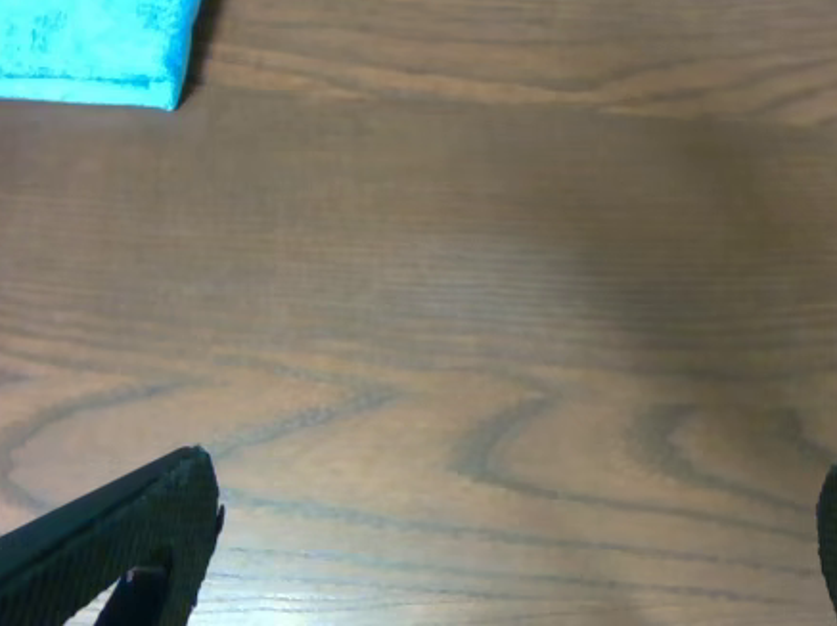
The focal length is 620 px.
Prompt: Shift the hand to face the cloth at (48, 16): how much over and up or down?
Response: Jog 26.4 cm left and 6.2 cm up.

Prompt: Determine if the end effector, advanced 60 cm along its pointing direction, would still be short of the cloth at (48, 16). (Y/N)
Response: N

